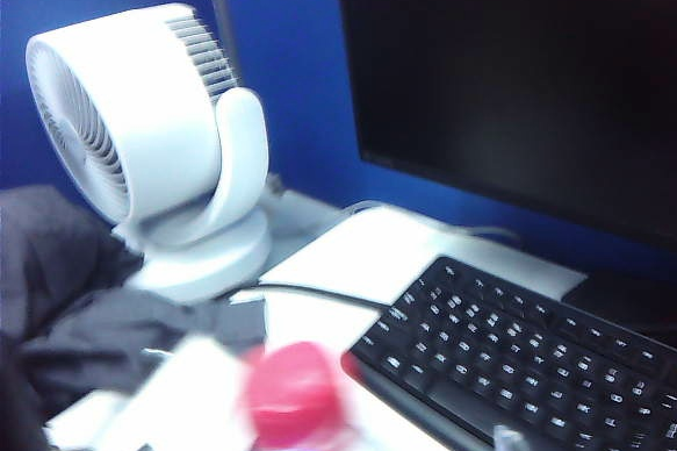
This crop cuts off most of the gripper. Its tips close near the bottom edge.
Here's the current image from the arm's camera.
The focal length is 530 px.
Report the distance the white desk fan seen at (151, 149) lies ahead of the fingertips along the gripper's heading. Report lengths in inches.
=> About 15.1 in.
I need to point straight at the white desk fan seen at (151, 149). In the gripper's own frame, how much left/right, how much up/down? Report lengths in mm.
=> It's 203 mm to the left and 97 mm down in the gripper's frame.
